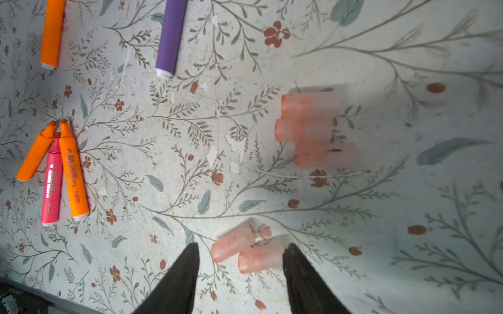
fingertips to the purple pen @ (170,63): 155 mm
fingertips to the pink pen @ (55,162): 287 mm
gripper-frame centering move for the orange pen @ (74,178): left 205 mm and down 36 mm
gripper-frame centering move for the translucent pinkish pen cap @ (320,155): right 51 mm and up 37 mm
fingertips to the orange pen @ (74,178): 241 mm
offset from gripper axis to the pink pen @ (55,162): left 247 mm and down 28 mm
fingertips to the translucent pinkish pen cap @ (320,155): 72 mm
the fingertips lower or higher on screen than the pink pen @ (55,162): lower
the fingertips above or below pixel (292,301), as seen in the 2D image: above
